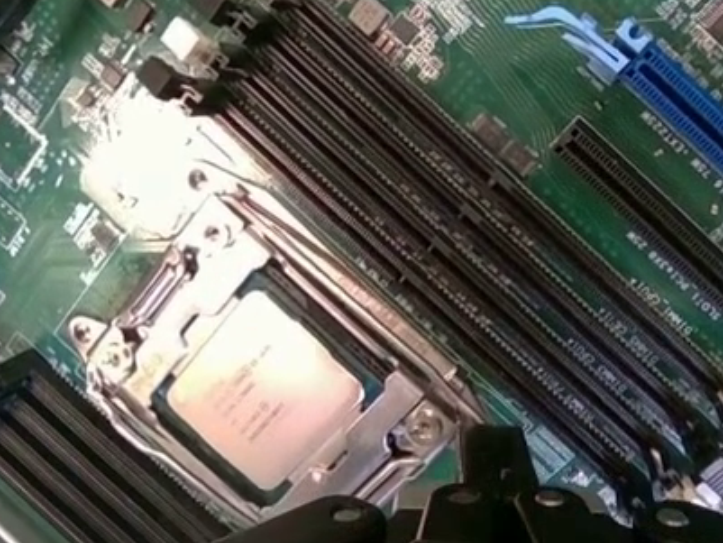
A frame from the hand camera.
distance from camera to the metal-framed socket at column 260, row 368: 17.8 cm
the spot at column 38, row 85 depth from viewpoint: 18.6 cm
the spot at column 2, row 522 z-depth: 21.8 cm
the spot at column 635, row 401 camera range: 15.8 cm
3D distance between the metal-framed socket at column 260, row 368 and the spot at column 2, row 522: 10.2 cm
